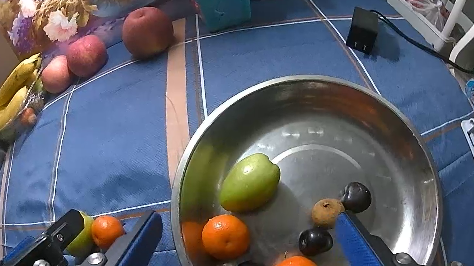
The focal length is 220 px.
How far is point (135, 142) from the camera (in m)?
0.225
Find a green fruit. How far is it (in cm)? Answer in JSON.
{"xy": [249, 185], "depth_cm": 16.2}
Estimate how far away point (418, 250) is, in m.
0.133
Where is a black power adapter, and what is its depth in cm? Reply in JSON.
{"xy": [361, 39], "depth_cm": 23.5}
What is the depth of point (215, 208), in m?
0.189
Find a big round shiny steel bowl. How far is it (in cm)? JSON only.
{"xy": [329, 133], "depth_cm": 20.9}
